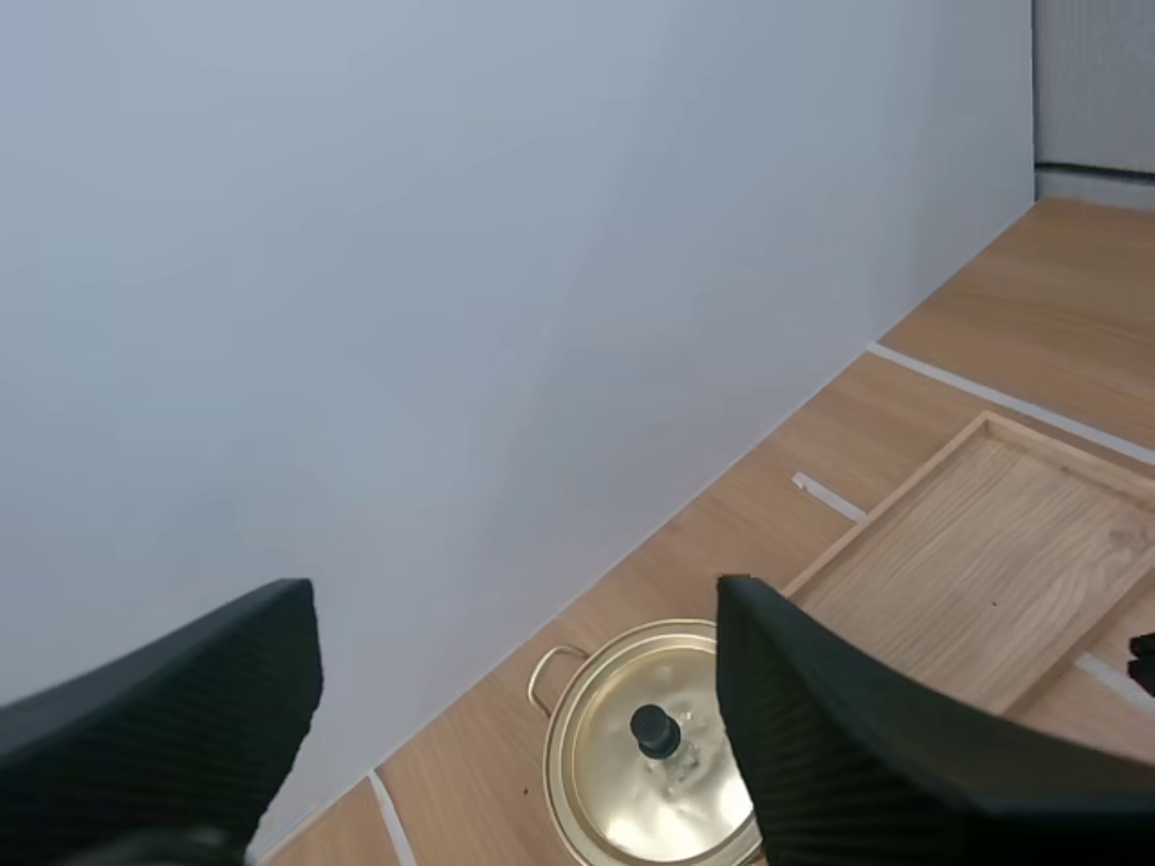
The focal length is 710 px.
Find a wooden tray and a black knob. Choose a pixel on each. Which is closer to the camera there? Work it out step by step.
Wooden tray: at (980, 578), depth ≈ 49.6 cm
Black knob: at (656, 731), depth ≈ 42.3 cm
Comparison: 42.3 < 49.6
Closer to the camera: black knob
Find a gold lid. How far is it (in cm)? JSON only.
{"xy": [623, 807], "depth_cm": 42.8}
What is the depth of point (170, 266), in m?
0.372
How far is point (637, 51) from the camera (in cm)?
45.4
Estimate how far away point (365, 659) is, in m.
0.555
